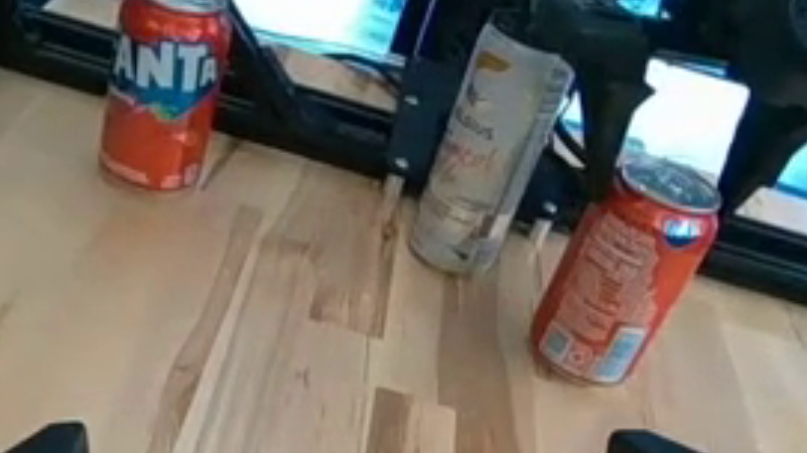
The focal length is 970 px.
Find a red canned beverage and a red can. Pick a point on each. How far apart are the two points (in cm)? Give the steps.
Red canned beverage: at (174, 25), depth ≈ 53.8 cm
Red can: at (641, 236), depth ≈ 49.1 cm
Offset in the image plane ≈ 27.1 cm
Depth offset = 53.8 - 49.1 = 4.7 cm
Total distance = √(offset in the image plane² + depth offset²) = √(27.1² + 4.7²) = 27.5 cm
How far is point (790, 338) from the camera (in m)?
0.65
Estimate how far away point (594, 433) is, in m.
0.52
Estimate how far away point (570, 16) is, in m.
0.45
